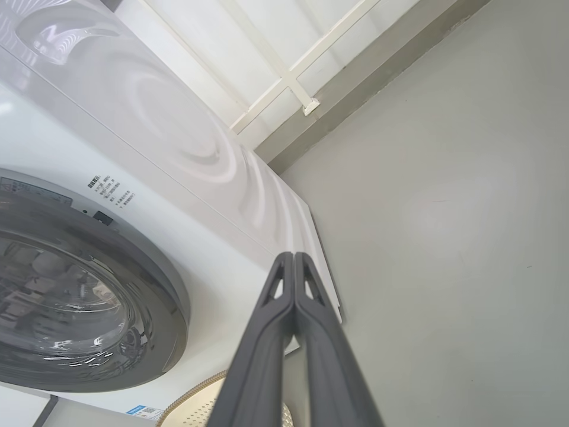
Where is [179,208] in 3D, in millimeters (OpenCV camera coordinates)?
(-131, -6, 364)

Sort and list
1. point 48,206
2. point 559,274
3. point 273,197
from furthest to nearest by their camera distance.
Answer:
point 273,197 → point 559,274 → point 48,206

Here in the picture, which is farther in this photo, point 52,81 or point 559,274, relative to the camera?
point 559,274

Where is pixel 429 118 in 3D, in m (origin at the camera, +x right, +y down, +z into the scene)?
(0.382, -0.250, 0.757)

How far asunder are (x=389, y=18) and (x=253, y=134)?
2.197 feet

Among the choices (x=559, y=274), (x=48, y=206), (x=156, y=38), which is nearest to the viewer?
(x=48, y=206)

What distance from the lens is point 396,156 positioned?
755mm

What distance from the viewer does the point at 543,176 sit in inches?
18.04

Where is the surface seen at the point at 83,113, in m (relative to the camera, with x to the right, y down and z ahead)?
(-0.229, -0.114, 0.326)

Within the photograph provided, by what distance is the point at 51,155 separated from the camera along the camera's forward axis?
0.308m

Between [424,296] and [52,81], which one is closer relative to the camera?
[52,81]

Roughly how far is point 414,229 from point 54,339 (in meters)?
0.711

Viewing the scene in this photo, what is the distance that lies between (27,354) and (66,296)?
11.3cm

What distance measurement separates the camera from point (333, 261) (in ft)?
2.247

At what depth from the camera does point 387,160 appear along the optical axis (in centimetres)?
77.0

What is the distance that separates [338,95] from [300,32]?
255 mm

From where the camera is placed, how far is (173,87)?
22.39 inches

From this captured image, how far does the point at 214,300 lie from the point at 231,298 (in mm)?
27

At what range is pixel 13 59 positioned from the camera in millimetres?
287

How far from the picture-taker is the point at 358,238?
2.220 feet

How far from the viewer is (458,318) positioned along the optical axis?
427 mm

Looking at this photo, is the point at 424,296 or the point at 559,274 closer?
the point at 559,274

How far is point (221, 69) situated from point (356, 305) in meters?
0.923
